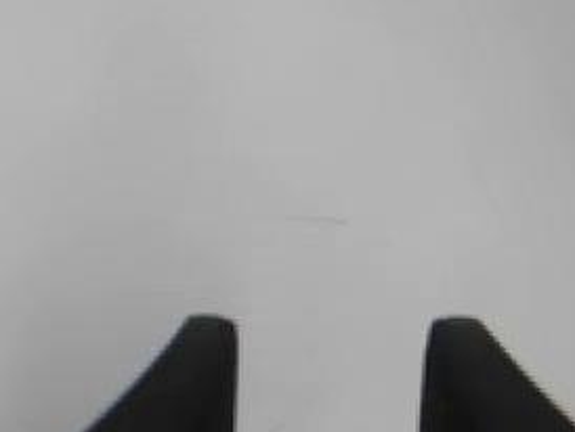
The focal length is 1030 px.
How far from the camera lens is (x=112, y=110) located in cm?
46.1

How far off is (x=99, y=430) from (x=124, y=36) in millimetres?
412

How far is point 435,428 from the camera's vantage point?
0.362 feet

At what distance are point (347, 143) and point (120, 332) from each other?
0.131 meters

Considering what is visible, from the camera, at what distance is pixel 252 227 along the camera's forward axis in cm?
43.0

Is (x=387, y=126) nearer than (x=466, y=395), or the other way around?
(x=466, y=395)

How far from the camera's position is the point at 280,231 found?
1.408 ft

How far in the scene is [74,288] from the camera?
16.09 inches

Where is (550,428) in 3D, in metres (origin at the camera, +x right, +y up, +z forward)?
(0.023, -0.019, 0.092)

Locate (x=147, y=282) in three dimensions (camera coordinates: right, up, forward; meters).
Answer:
(-0.055, -0.026, 0.412)

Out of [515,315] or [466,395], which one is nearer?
[466,395]

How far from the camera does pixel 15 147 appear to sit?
44.6 cm

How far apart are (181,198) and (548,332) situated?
15.9 cm

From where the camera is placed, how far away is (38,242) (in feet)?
1.378

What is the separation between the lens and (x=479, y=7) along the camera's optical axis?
512mm

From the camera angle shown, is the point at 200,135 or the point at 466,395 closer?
the point at 466,395

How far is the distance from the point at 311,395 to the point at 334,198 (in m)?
0.091

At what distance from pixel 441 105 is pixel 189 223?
13.2 centimetres

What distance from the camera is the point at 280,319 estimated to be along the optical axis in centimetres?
40.6

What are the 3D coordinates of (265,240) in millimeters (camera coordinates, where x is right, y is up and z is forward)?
(-9, -10, 427)

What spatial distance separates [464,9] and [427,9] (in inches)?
0.76
